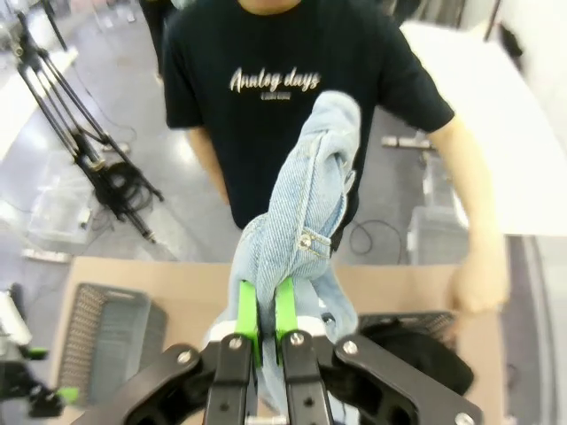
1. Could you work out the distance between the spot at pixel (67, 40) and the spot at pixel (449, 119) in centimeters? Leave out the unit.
513.2
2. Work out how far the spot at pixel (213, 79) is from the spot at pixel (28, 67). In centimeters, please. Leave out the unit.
133.0
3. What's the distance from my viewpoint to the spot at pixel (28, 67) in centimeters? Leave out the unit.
104.5
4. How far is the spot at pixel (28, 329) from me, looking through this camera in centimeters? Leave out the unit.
159.1
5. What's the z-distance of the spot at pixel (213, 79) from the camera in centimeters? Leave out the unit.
47.1
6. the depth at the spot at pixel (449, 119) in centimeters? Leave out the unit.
50.2
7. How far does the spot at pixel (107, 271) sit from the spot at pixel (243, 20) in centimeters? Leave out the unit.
74.2
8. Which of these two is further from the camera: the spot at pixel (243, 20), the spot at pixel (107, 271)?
spot at pixel (107, 271)
